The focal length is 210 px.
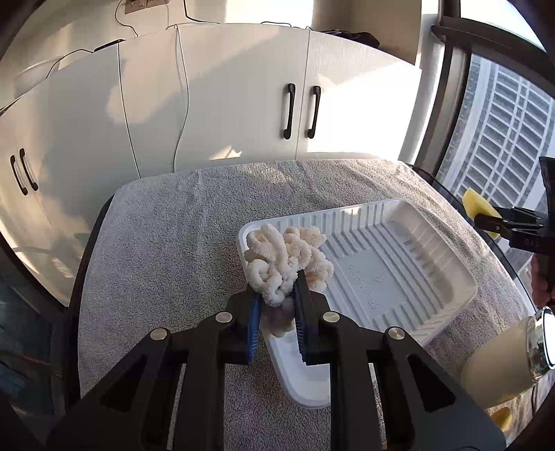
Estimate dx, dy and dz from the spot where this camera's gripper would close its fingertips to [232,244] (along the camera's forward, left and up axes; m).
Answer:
(0.125, 0.051, 0.007)

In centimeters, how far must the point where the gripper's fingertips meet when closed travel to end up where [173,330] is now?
12.5

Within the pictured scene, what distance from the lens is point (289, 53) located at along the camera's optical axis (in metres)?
0.337

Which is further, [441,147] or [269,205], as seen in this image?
[441,147]

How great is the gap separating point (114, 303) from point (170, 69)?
39.7 centimetres

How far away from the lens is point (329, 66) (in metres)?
0.374

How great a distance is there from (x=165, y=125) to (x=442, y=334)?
1.878 feet

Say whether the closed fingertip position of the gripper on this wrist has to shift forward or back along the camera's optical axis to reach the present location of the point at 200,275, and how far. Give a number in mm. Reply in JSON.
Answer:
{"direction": "forward", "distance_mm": 86}

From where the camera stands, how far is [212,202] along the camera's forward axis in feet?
1.023

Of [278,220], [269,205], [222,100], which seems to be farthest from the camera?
[222,100]

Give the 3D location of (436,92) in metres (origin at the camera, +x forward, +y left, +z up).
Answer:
(0.433, -0.503, 0.404)

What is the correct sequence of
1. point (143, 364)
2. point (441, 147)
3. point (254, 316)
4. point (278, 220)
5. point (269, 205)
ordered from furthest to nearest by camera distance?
point (441, 147), point (269, 205), point (278, 220), point (254, 316), point (143, 364)

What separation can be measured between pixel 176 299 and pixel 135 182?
0.900 ft

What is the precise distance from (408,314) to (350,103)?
478mm

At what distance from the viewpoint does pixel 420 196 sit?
377 millimetres

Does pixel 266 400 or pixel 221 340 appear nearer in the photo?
pixel 221 340

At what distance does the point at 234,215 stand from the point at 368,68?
0.480 metres

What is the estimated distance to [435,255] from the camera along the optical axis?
9.76 inches

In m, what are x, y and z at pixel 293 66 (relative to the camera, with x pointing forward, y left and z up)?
(0.360, -0.037, 0.324)

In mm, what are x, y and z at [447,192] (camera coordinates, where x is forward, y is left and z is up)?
(430, -459, 79)

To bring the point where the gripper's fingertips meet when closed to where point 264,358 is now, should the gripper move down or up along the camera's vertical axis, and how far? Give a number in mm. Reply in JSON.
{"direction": "down", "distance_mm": 85}

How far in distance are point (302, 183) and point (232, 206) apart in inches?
5.21

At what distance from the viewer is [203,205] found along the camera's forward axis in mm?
305

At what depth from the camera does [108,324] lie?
156 mm

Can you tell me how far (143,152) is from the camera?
0.388m

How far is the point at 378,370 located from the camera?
61 mm
